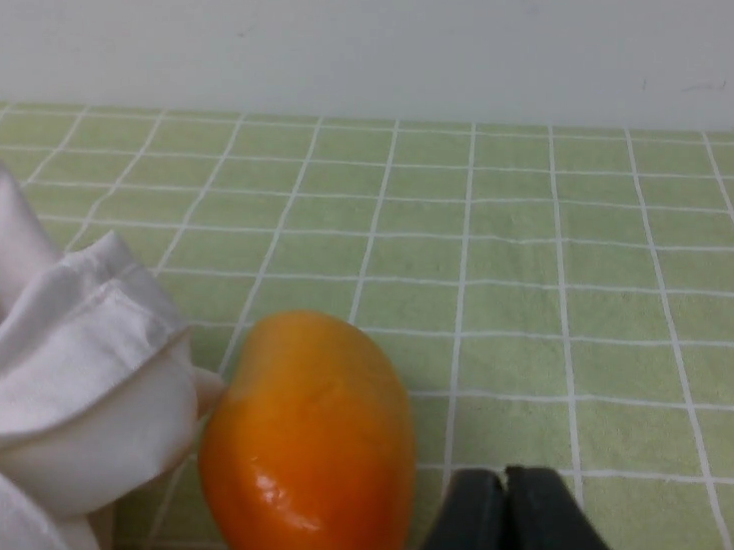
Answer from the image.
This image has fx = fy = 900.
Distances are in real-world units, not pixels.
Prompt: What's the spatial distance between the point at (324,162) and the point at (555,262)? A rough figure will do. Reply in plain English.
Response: About 17 centimetres apart.

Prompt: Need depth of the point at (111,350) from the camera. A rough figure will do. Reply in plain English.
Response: 25 centimetres or so.

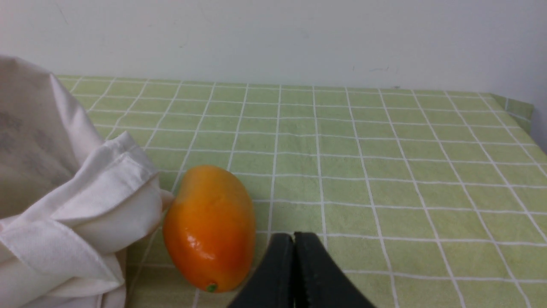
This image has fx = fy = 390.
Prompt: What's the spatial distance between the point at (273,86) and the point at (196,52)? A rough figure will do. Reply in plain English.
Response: About 13 centimetres apart.

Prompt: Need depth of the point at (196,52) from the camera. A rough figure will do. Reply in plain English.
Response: 58 centimetres or so.

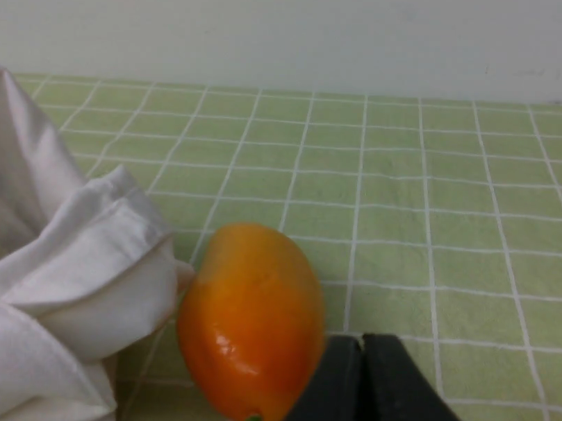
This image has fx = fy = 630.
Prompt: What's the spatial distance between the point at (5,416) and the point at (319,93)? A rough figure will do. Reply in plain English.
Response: About 43 centimetres apart.

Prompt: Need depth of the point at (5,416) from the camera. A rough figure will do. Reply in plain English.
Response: 24 centimetres or so.

